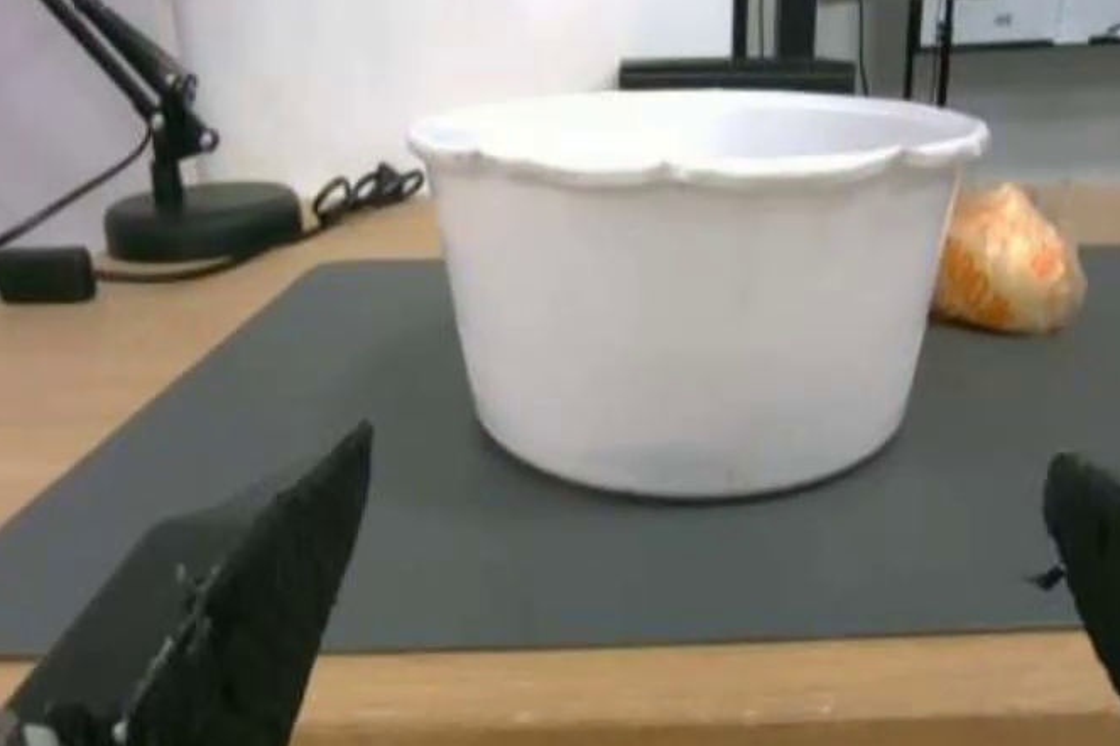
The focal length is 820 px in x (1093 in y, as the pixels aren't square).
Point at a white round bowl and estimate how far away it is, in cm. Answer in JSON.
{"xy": [698, 291], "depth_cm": 27.2}
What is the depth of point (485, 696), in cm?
23.0
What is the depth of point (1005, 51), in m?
2.75
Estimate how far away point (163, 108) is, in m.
0.66
